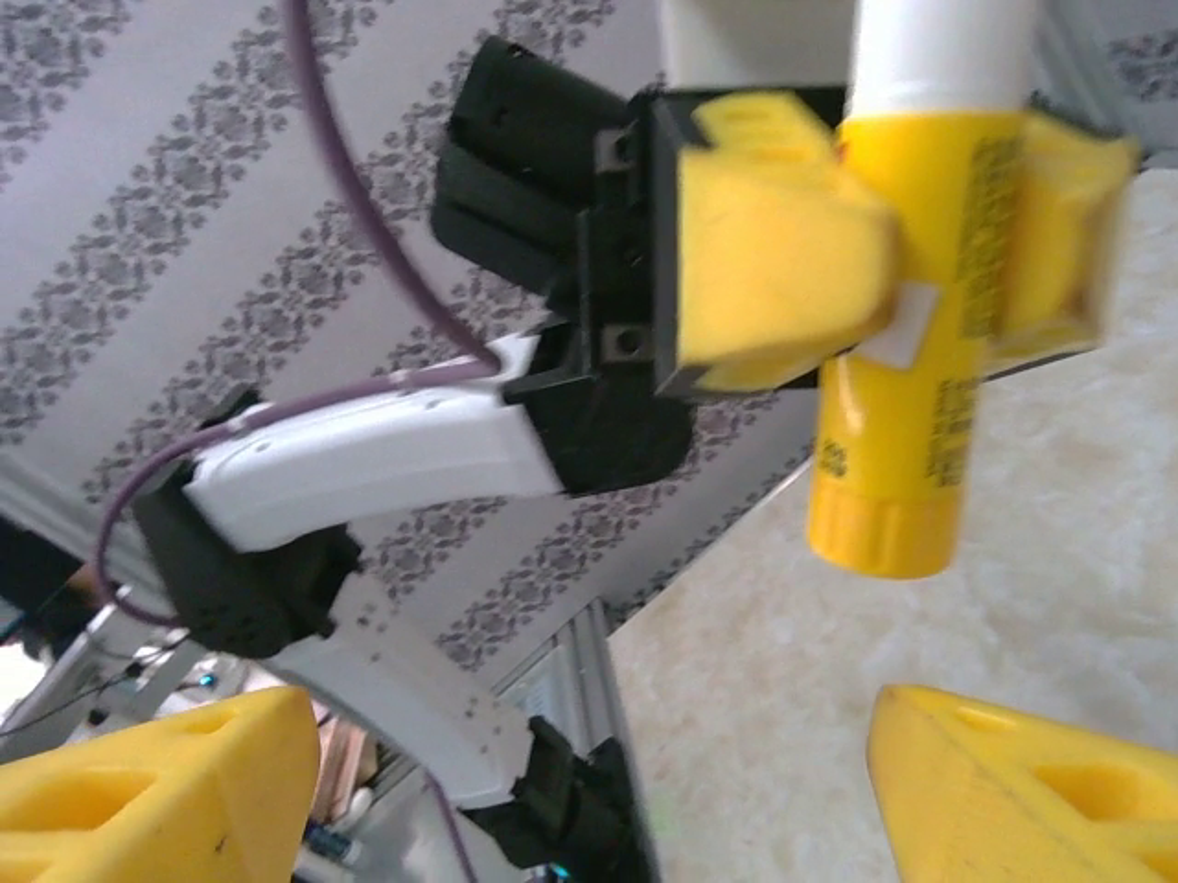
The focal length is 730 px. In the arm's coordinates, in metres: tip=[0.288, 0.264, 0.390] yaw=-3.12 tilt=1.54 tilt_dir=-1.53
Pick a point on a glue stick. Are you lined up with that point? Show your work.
Glue stick: at (930, 138)
Going straight down, the gripper lands: below the picture
Error right in the picture ≈ 0.079 m
Error up in the picture ≈ 0.040 m
Picture right, in the arm's axes = (cos(yaw), sin(yaw)) = (cos(-3.12), sin(-3.12)) = (-1.000, -0.022)
Picture up, in the arm's axes = (-sin(yaw), cos(yaw)) = (0.022, -1.000)
Move = error right × picture right + error up × picture up = 0.079 × (-1.000, -0.022) + 0.040 × (0.022, -1.000) = (-0.078, -0.042) m
Target = tip + move = (0.288, 0.264) + (-0.078, -0.042) = (0.210, 0.222) m
Length of the move = √((-0.078)² + (-0.042)²) = 0.089 m
Lined up (within 0.02 m)? 0.089 ≥ 0.02, so no
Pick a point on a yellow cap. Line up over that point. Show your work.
Yellow cap: at (873, 538)
Going straight down, the gripper lands: below the picture
Error right in the picture ≈ 0.039 m
Error up in the picture ≈ 0.030 m
Picture right, in the arm's axes = (cos(yaw), sin(yaw)) = (cos(-3.12), sin(-3.12)) = (-1.000, -0.022)
Picture up, in the arm's axes = (-sin(yaw), cos(yaw)) = (0.022, -1.000)
Move = error right × picture right + error up × picture up = 0.039 × (-1.000, -0.022) + 0.030 × (0.022, -1.000) = (-0.038, -0.031) m
Target = tip + move = (0.288, 0.264) + (-0.038, -0.031) = (0.250, 0.233) m
Length of the move = √((-0.038)² + (-0.031)²) = 0.049 m
Lined up already (within 0.02 m)? 0.049 ≥ 0.02, so no
